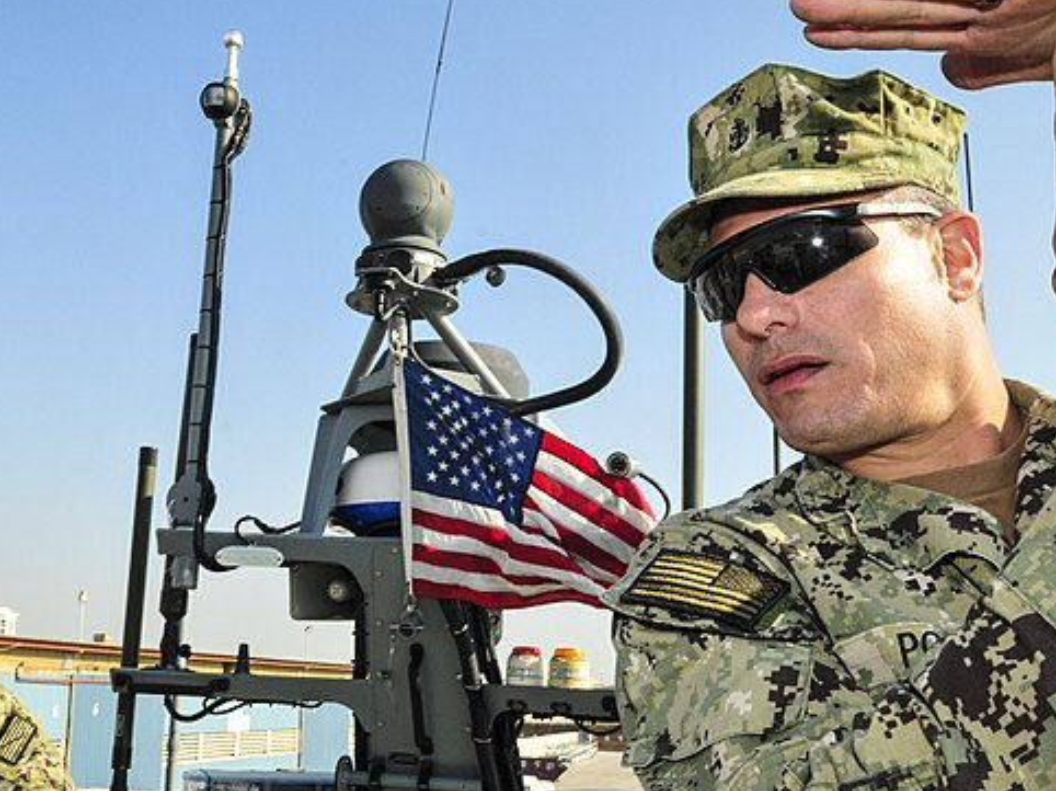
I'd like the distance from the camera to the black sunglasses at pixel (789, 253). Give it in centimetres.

100.8

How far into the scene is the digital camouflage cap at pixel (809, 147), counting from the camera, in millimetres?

1030

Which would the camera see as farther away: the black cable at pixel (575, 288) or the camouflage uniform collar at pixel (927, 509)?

black cable

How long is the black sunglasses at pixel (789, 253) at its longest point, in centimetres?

17.1

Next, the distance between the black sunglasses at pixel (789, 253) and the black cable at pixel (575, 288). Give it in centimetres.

137.8

